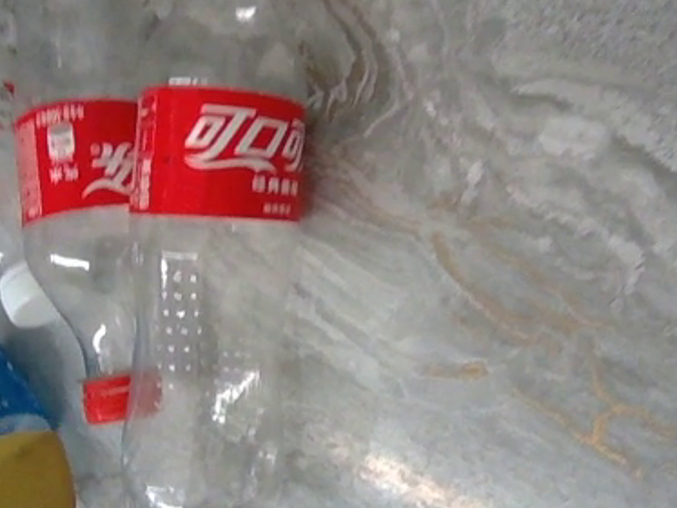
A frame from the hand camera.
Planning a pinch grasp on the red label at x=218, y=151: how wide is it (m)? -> Roughly 0.059 metres
